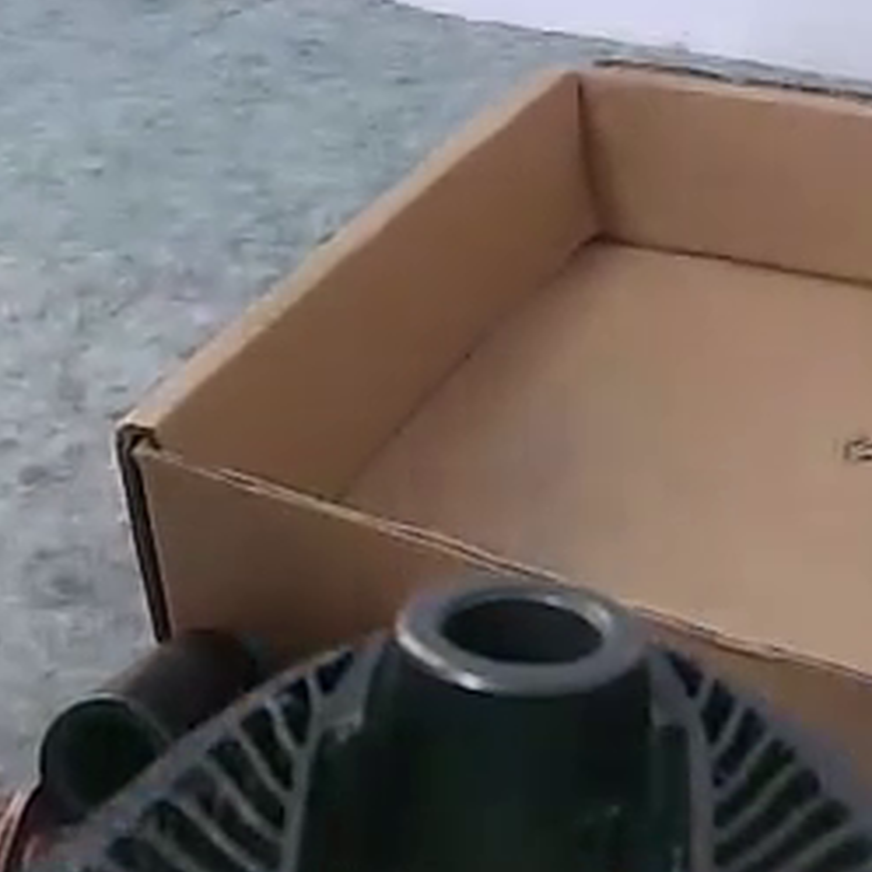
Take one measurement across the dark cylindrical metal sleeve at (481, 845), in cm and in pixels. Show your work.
True size ≈ 1.6 cm
Edge pixels: (397, 845), (621, 845)
Size in the image = 621 − 397 = 224 px
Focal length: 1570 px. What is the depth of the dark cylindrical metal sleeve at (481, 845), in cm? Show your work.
Depth = focal length × true size ÷ size in the image = 1570 × 1.6 ÷ 224 = 11.2 cm
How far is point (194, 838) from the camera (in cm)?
9.4
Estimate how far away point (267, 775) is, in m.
0.10
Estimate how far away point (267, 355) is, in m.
0.24
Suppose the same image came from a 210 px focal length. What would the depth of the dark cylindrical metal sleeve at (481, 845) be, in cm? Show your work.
Depth = focal length × true size ÷ size in the image = 210 × 1.6 ÷ 224 = 1.5 cm
